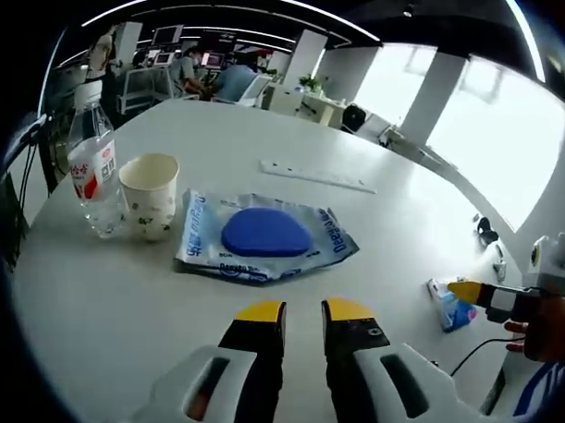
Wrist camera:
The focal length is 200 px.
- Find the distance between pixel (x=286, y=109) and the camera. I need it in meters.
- 2.830 m
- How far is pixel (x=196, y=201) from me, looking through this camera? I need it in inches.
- 9.0 in
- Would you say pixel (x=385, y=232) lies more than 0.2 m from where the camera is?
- yep
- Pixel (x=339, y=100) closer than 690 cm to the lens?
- yep
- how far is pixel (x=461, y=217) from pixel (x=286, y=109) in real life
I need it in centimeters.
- 285.5 cm
